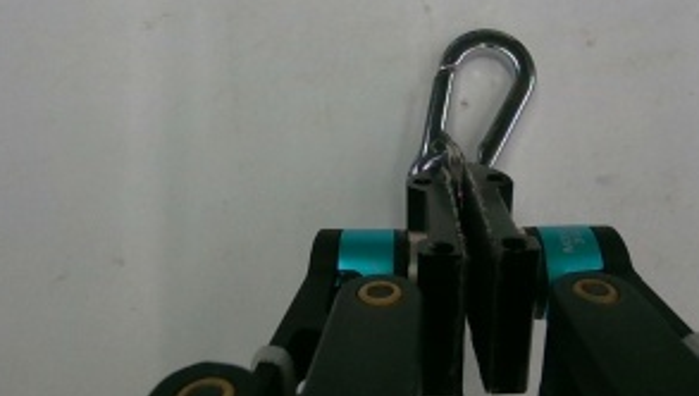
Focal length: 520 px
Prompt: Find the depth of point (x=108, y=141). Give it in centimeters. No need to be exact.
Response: Maybe 14 centimeters.

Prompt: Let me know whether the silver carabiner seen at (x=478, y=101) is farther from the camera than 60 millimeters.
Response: Yes

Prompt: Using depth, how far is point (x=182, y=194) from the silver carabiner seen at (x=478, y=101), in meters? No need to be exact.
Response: I'd say 0.08 meters.

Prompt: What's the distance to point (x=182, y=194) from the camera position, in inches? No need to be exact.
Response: I'd estimate 5 inches.

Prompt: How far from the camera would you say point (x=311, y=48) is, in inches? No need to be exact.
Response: Roughly 5 inches from the viewpoint.

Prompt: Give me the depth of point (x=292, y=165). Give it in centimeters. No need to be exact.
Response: Its depth is about 13 centimeters.

